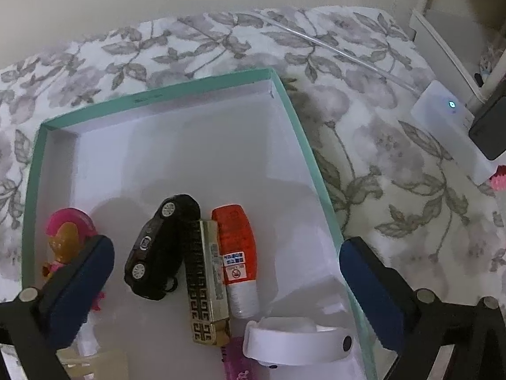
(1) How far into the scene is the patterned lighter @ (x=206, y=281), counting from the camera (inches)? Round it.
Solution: 6 inches
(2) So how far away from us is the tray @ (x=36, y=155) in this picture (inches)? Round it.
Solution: 8 inches
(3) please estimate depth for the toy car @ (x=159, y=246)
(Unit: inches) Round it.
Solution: 6 inches
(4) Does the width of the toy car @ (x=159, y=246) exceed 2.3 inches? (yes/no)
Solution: No
